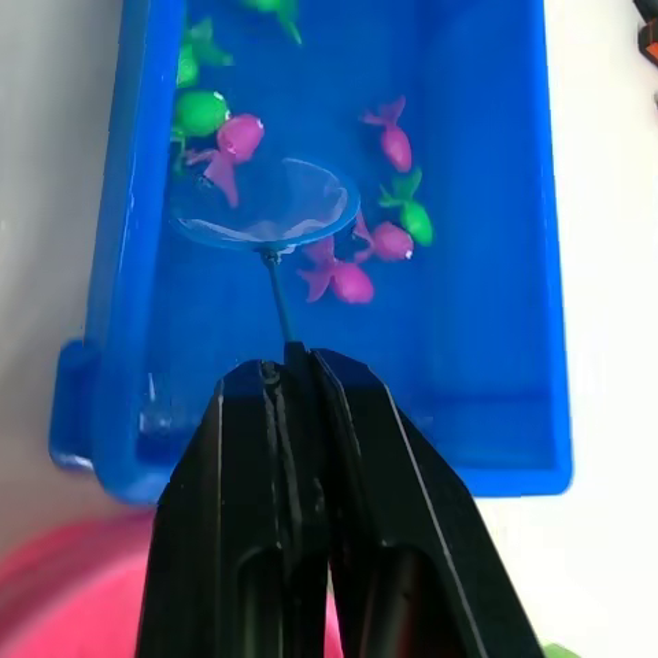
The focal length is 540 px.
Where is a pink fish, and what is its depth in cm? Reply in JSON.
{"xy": [396, 144], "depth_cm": 25.4}
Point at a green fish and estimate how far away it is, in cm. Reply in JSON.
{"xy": [414, 215], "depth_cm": 25.0}
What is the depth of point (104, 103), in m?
0.20
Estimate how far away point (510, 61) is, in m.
0.23
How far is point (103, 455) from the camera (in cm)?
12.4
